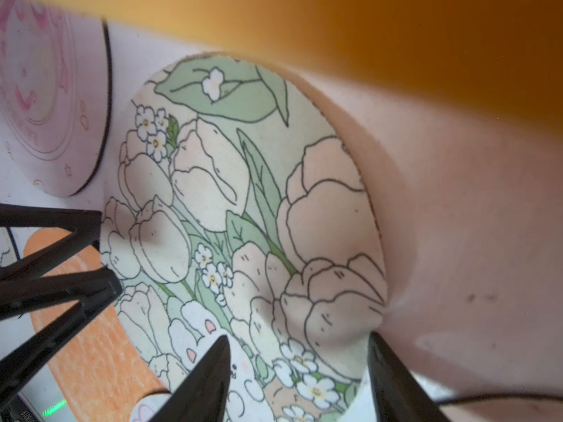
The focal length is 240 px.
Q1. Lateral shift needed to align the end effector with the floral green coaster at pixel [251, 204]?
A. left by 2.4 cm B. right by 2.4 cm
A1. A. left by 2.4 cm

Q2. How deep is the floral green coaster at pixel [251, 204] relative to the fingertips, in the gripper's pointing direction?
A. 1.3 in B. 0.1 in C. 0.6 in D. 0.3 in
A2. A. 1.3 in

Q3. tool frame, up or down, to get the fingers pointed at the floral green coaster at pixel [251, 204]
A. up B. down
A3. A. up

